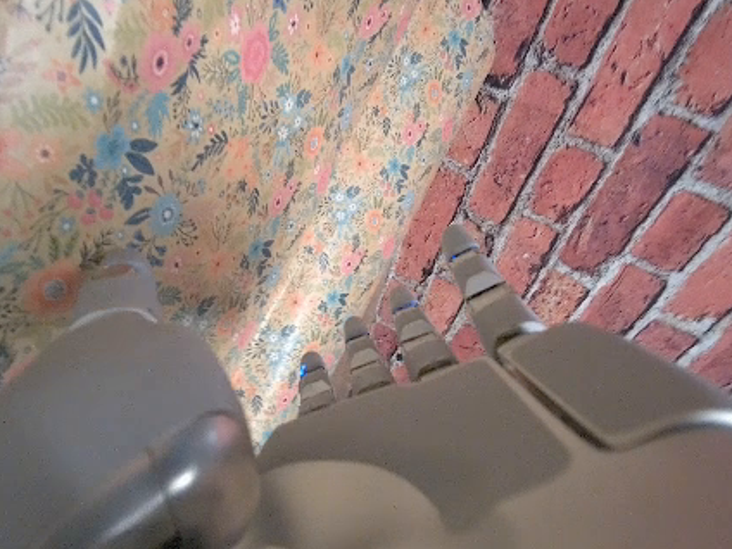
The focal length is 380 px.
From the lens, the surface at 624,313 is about 0.57 metres away.
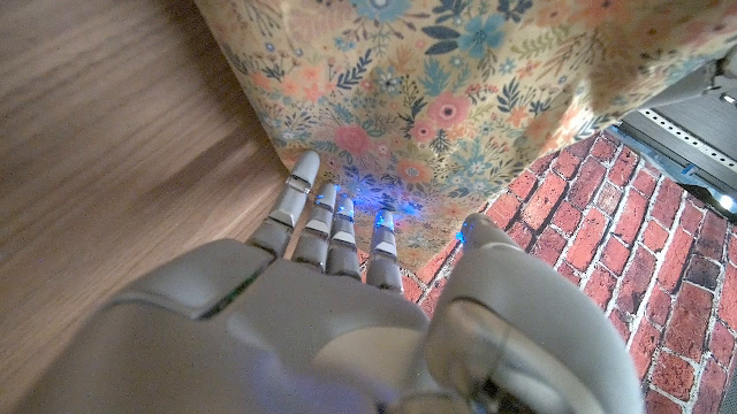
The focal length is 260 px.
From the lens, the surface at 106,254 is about 0.16 metres away.
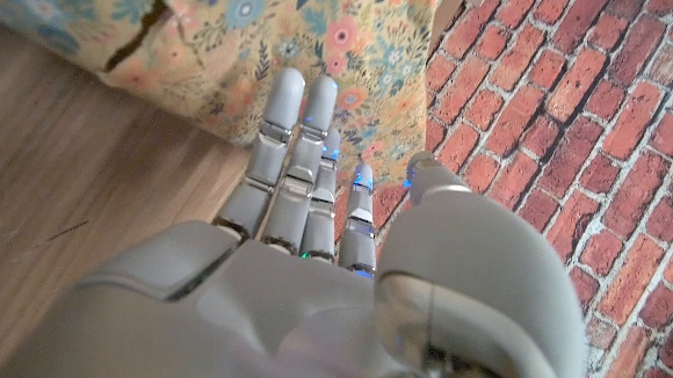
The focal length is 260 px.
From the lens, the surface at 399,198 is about 0.58 metres away.
